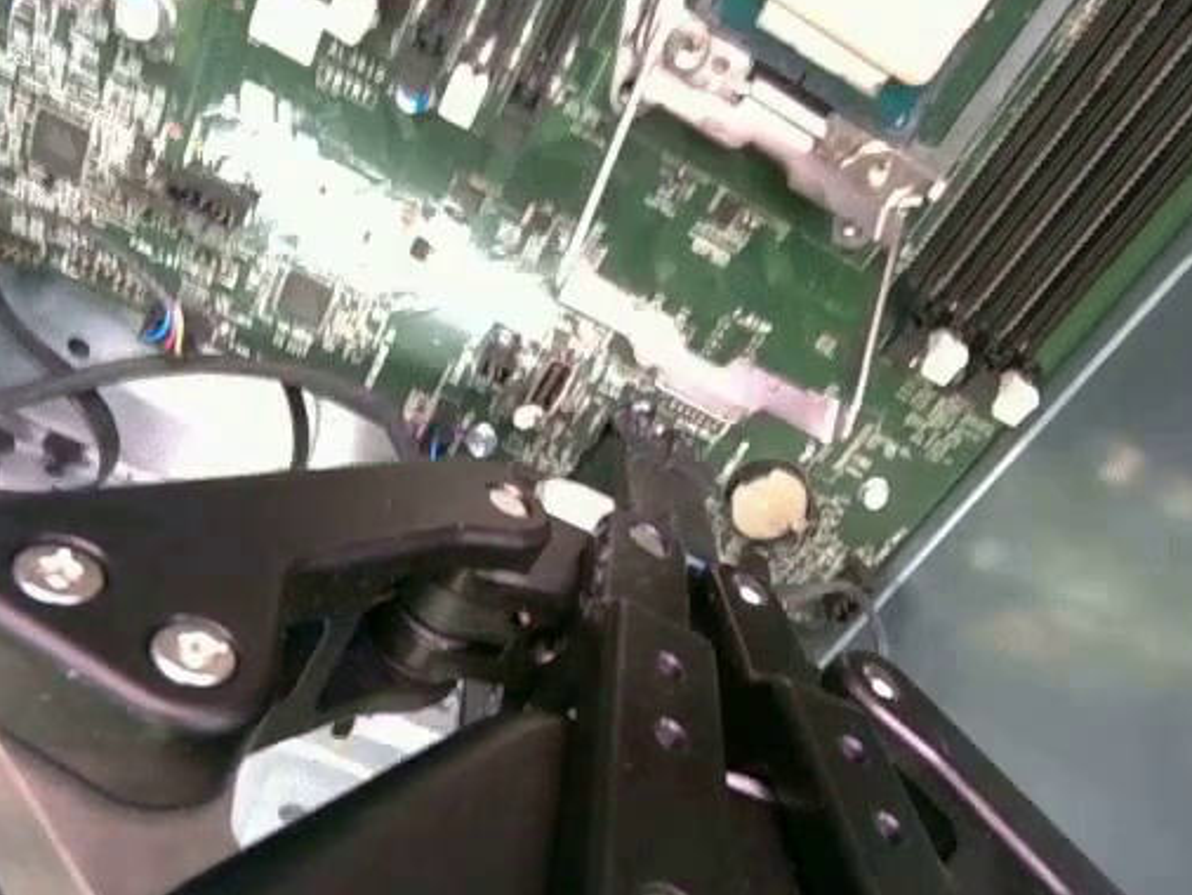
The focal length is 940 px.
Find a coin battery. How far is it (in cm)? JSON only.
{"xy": [764, 505], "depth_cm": 23.6}
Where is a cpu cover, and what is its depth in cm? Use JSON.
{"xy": [750, 109], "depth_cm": 18.4}
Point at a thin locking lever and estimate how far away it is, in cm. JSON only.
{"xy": [608, 173], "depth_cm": 19.8}
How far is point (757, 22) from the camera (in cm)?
17.6
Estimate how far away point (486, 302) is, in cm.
21.4
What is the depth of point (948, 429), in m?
0.23
